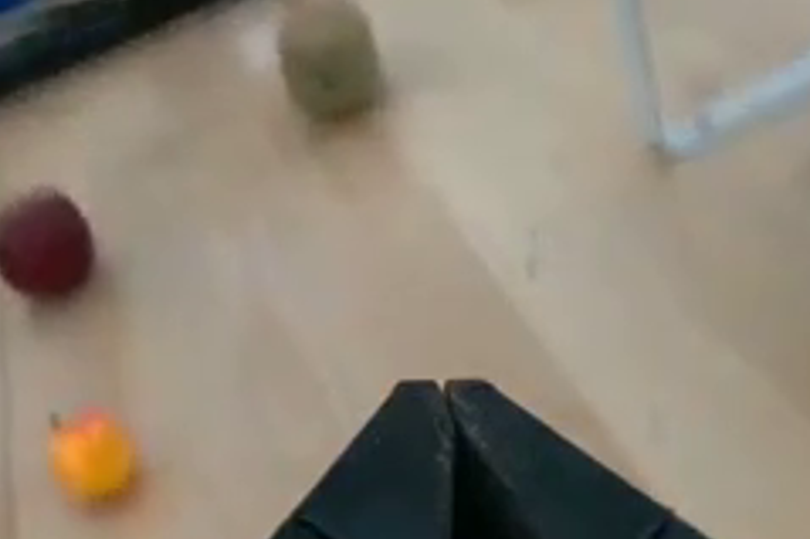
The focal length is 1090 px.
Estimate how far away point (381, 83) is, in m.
0.527
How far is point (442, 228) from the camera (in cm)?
42.8
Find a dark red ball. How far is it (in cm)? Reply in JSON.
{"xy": [35, 232], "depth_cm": 46.2}
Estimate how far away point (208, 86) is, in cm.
61.0
